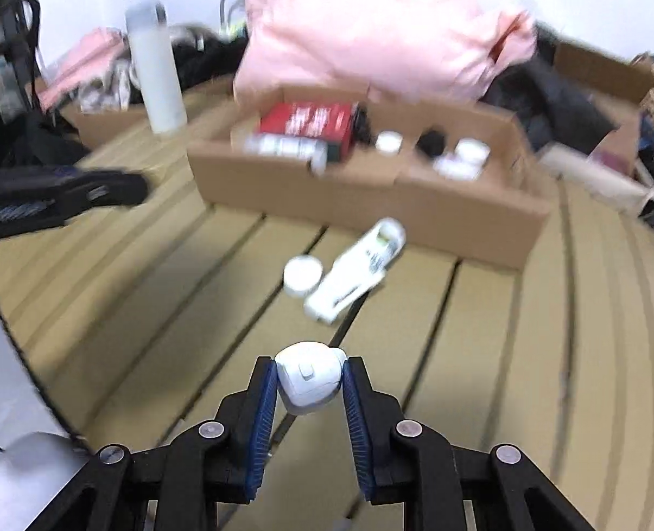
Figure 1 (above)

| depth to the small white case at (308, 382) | 11.6 centimeters |
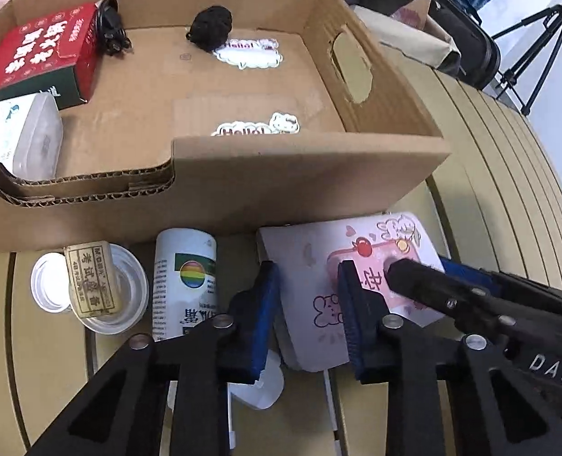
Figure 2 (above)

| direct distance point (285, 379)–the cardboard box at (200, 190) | 9.6 centimeters |
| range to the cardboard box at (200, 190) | 9.4 centimeters |
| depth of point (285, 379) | 12.3 centimeters |
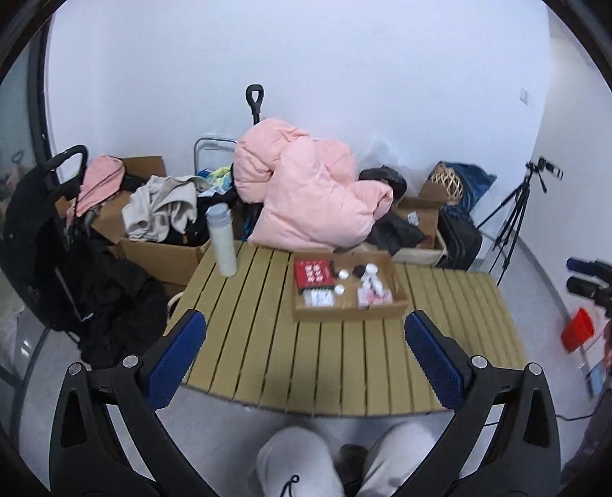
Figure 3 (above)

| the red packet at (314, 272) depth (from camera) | 68.9 centimeters |
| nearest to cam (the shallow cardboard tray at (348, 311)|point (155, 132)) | the shallow cardboard tray at (348, 311) |
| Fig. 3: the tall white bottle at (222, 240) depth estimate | 60.1 centimeters |
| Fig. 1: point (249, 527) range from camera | 13.5 centimeters |
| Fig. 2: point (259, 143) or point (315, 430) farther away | point (315, 430) |
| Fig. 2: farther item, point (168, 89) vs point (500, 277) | point (168, 89) |
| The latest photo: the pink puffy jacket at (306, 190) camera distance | 71.0 centimeters |
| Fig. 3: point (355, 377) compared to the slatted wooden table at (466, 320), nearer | point (355, 377) |
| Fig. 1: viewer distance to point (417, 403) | 18.7 centimeters |
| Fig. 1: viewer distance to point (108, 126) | 64.0 centimeters |
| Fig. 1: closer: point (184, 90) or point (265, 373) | point (265, 373) |
